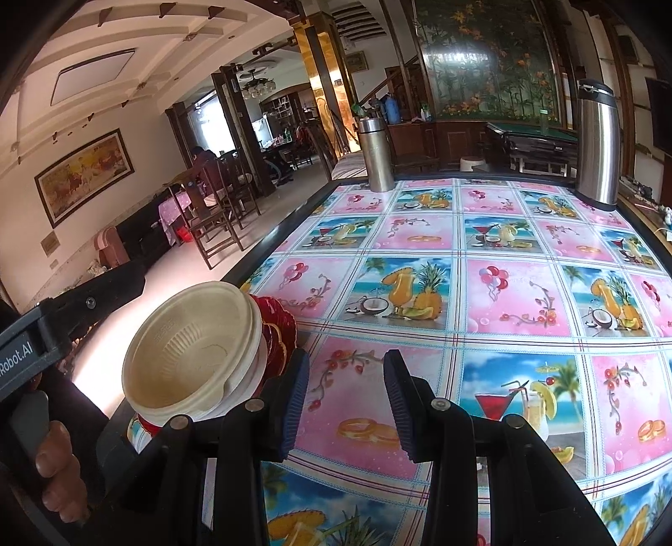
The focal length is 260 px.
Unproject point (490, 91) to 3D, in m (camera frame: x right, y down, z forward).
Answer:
(1.775, -2.365, 2.036)

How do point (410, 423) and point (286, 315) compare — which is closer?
point (410, 423)

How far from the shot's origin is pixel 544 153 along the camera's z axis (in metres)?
1.237

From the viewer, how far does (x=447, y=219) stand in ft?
1.383

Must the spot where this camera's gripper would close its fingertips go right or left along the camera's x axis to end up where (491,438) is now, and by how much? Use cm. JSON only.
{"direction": "right", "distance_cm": 4.6}

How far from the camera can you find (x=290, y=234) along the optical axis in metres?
0.525

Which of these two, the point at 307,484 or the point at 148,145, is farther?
the point at 148,145

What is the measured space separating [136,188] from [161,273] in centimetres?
204.8

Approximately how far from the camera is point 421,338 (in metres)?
0.244

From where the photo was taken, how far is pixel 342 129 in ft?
9.445

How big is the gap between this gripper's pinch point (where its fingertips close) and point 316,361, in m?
0.133

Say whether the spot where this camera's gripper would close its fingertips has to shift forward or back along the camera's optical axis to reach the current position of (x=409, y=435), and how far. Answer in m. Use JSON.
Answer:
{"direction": "back", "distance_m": 0.060}

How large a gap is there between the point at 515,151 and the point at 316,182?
3.104m

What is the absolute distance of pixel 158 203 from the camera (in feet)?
11.175

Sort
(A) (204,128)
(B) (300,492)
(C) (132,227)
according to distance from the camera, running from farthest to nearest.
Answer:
(A) (204,128)
(C) (132,227)
(B) (300,492)

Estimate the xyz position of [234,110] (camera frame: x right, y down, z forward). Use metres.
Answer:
(-1.743, -2.854, 3.167)

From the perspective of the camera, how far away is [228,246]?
265.7 centimetres

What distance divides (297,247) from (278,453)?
1.383 feet

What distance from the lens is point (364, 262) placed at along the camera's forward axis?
0.373m

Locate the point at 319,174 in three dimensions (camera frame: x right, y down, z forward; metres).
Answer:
(-0.412, -2.021, 4.280)

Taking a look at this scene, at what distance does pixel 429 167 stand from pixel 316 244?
1.931 metres

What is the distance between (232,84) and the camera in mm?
2892

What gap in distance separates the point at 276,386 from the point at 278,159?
5.498 m

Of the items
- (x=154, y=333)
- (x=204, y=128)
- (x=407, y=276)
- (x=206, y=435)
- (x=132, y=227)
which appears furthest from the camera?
(x=204, y=128)

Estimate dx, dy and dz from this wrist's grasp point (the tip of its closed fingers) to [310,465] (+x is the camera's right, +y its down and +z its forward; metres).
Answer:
(-0.026, 0.103, 0.038)

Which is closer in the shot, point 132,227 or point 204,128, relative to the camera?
point 132,227

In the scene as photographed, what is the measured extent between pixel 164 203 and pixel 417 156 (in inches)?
134.41
